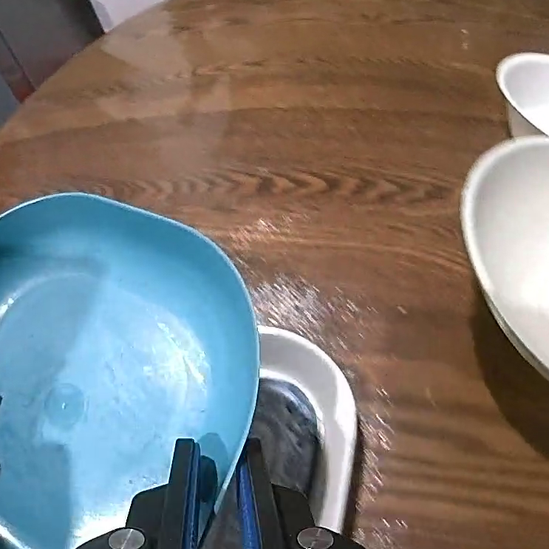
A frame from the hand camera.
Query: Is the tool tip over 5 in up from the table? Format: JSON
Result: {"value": false}
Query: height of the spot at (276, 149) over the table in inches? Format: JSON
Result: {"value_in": 0.0}
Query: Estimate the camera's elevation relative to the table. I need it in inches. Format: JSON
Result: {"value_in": 7.6}
